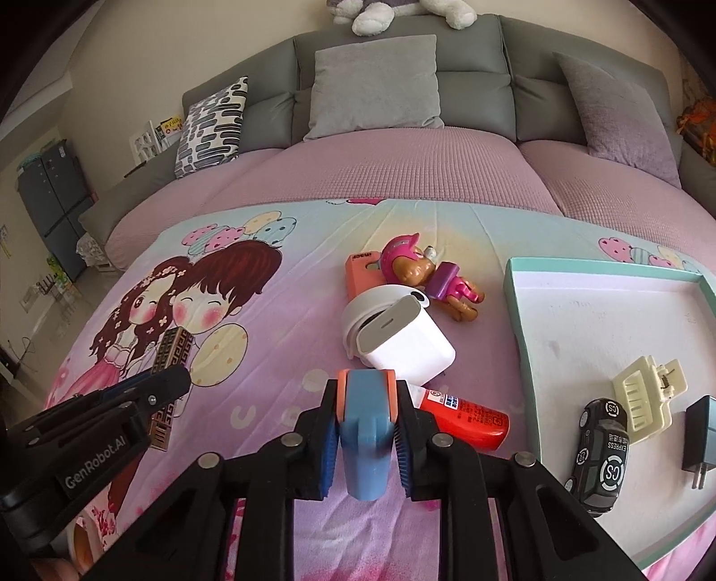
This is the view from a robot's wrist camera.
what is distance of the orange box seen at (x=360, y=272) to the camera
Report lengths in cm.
Its depth is about 22 cm.
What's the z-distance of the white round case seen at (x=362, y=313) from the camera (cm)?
The white round case seen at (x=362, y=313) sits about 16 cm away.
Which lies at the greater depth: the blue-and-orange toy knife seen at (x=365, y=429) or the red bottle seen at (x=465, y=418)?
Farther: the red bottle
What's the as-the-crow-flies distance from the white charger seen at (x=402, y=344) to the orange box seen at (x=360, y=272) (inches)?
Just about 4 in.
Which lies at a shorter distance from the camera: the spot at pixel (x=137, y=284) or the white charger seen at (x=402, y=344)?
Going with the white charger seen at (x=402, y=344).
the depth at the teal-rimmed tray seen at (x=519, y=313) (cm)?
It's about 15 cm away.
